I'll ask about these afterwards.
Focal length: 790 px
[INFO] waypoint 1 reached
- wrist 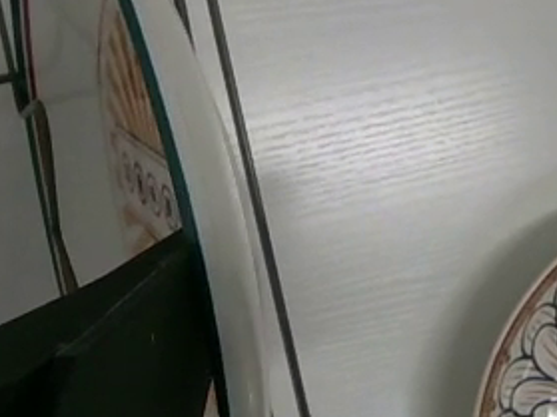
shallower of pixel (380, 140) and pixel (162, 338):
Pixel (162, 338)
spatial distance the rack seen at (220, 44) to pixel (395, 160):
8.8 cm
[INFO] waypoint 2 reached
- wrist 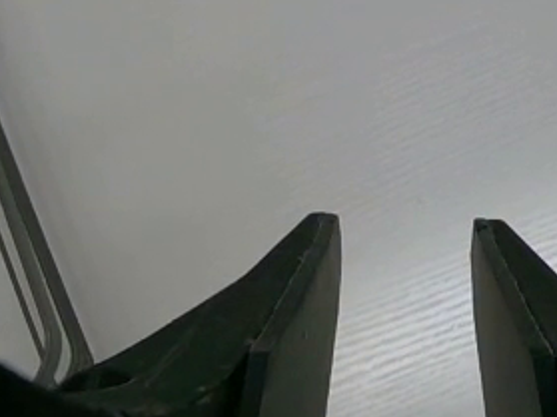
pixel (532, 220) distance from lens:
37.3 cm
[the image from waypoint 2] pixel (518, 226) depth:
37.3 cm
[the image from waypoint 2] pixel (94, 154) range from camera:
41.5 cm
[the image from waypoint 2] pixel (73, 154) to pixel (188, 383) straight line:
35.5 cm
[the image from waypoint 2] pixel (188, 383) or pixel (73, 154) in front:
Pixel (188, 383)
